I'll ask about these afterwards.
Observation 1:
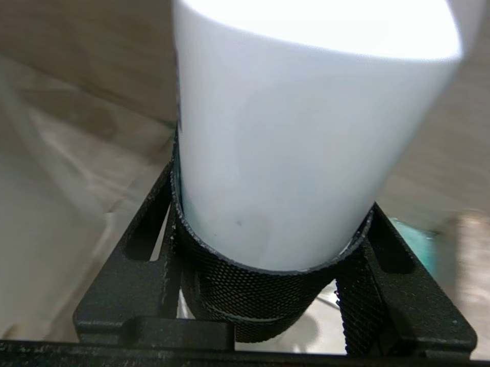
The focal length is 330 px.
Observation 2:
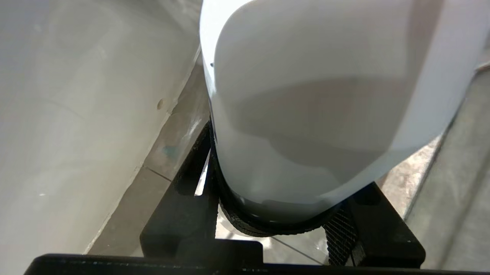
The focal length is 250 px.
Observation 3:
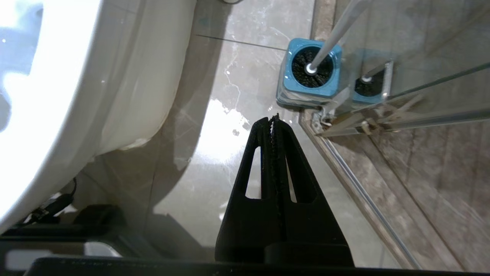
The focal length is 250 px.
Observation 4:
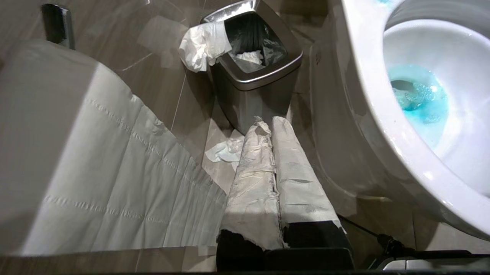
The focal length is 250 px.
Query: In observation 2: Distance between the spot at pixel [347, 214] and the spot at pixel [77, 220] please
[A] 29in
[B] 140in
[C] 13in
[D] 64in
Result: C
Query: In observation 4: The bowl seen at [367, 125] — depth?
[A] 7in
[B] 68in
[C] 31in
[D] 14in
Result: D
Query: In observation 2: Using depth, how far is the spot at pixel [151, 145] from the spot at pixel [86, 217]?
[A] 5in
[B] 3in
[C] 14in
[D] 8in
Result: A
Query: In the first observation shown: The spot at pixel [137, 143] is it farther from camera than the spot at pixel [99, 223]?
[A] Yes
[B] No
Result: A
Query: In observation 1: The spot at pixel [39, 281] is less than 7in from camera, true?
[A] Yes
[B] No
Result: B
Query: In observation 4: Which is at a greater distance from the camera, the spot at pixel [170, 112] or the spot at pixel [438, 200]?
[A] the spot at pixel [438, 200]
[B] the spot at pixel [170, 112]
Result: B
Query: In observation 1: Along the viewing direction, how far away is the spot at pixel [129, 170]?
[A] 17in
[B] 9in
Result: A
